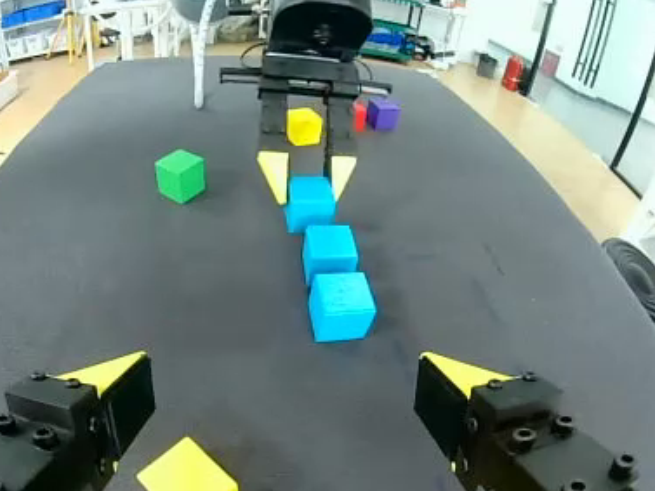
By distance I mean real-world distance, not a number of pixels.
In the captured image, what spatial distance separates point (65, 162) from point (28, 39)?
15.808 ft

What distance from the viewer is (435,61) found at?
13.078 feet

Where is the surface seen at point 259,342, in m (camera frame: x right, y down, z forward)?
(-0.039, 0.057, 0.207)

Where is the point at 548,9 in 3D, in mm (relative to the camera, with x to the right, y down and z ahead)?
(2735, -2760, 3128)

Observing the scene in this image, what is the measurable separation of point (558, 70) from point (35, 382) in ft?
15.78

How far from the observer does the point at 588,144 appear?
10.367ft

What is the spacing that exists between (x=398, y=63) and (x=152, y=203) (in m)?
4.20

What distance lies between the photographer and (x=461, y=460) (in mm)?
73

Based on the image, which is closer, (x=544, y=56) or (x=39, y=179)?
(x=39, y=179)

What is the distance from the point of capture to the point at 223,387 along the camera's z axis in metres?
0.18

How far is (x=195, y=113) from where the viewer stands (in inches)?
16.17

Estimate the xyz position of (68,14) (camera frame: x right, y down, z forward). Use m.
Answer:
(-2.841, -2.582, 2.717)

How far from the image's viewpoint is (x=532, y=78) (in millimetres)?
3691

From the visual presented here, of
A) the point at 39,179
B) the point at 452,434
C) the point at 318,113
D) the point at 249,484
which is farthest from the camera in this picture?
the point at 318,113

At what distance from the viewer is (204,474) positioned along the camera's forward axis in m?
0.12

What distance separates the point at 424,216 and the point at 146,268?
235 millimetres

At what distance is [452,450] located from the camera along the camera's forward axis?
0.08 meters

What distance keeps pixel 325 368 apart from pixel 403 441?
0.06 meters

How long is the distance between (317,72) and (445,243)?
172mm

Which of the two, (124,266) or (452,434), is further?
(124,266)

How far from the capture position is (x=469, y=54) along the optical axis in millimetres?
4336

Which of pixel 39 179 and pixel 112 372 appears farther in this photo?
pixel 39 179

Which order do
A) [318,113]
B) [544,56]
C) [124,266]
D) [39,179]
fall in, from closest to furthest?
[124,266], [39,179], [318,113], [544,56]
